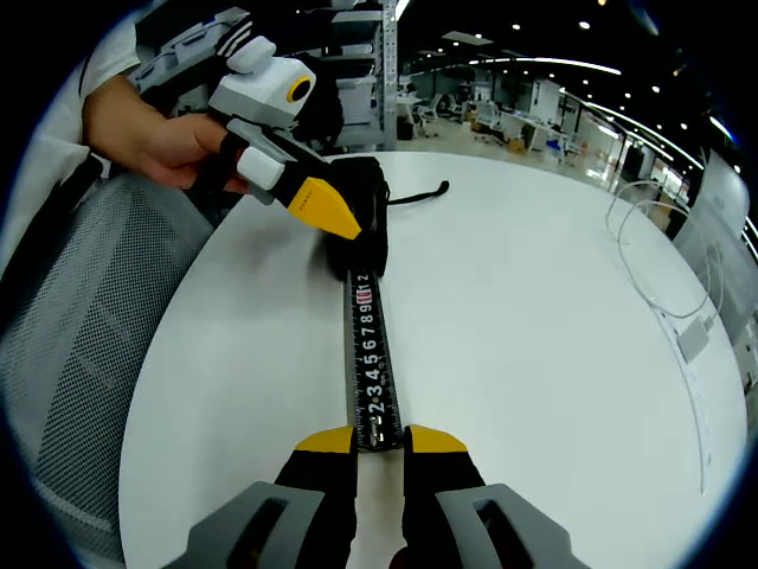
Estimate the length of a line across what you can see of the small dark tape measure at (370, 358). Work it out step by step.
Physical size: about 2.3 cm
Edges: (347, 363), (388, 356)
Size in the image = sqrt((388 - 347)^2 + (363 - 356)^2) = 42 px
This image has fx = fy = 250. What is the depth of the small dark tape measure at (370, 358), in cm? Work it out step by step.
Depth = focal length * physical size / size in the image = 250 * 2.3 / 42 = 13.7 cm
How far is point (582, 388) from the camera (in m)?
0.133
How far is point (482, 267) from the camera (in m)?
0.213
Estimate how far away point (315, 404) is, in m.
0.135
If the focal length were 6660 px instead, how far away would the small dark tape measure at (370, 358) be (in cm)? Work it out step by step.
Depth = focal length * physical size / size in the image = 6660 * 2.3 / 42 = 364.7 cm
